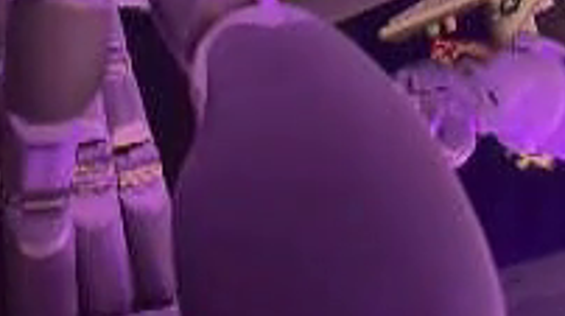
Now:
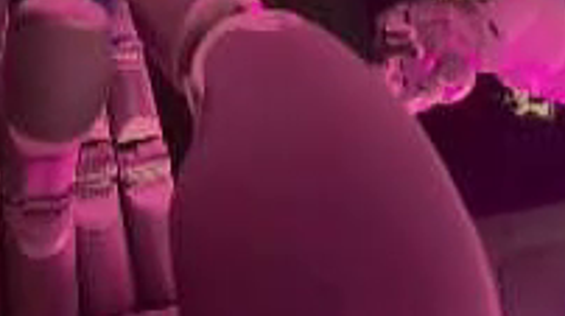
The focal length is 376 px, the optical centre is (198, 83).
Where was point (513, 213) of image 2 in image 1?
[516, 265]
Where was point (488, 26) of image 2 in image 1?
[486, 94]
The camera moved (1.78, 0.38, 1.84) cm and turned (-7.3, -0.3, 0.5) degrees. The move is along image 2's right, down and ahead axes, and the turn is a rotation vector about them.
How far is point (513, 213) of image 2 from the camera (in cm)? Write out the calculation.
Match in image 1: (516, 265)
Lens distortion: too large to triangulate
Depth ≈ 224.8 cm
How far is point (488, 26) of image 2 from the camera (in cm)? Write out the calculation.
Match in image 1: (486, 94)
Lens distortion: too large to triangulate
Depth ≈ 31.5 cm
